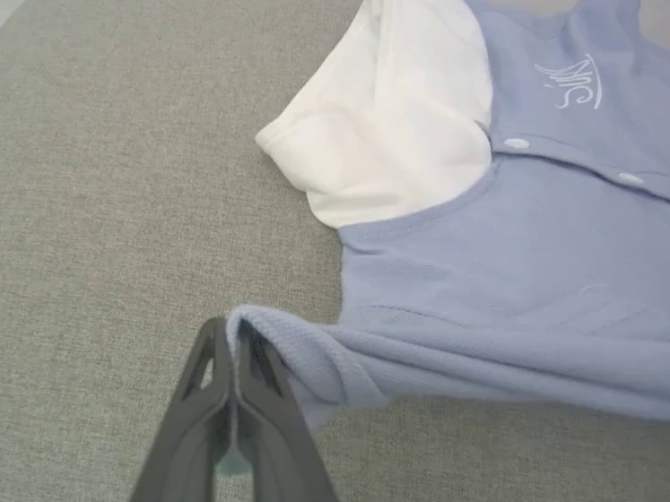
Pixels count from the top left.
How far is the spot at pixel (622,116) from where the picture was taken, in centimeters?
29.2 cm
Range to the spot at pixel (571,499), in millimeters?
182 mm
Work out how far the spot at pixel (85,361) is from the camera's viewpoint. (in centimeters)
16.1 cm
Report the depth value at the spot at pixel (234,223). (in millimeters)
206 mm
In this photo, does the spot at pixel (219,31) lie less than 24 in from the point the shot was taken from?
yes
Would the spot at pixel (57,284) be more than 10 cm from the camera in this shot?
yes
